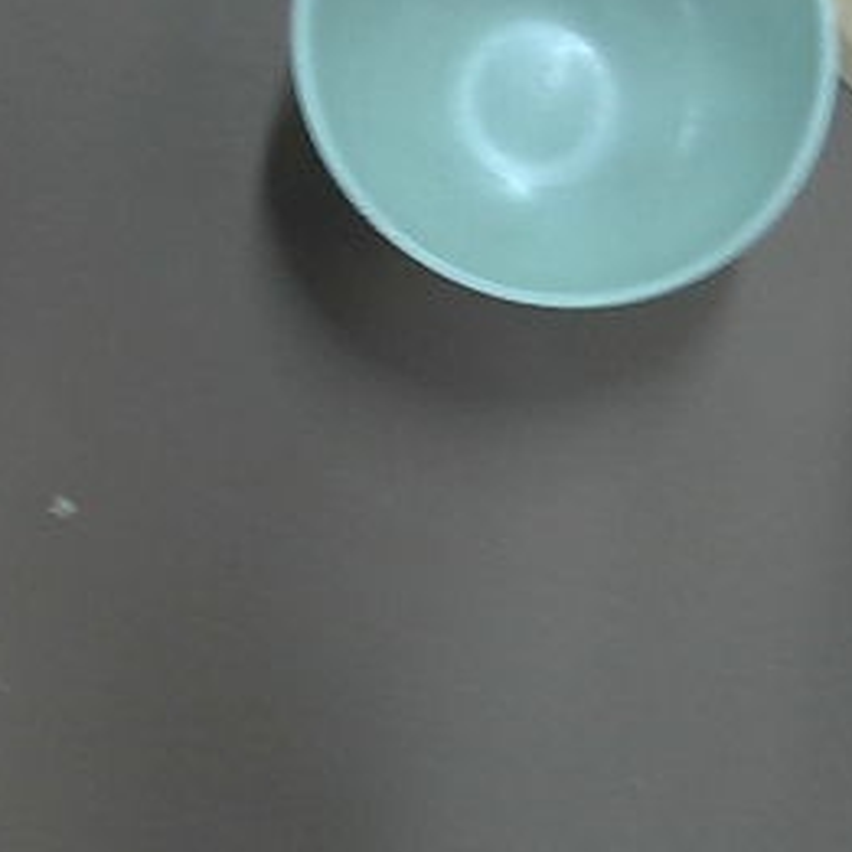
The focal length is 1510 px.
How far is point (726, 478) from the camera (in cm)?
41.5
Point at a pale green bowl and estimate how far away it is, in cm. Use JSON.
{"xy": [563, 24], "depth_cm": 42.0}
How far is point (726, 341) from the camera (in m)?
0.420
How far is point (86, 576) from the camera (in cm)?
40.7
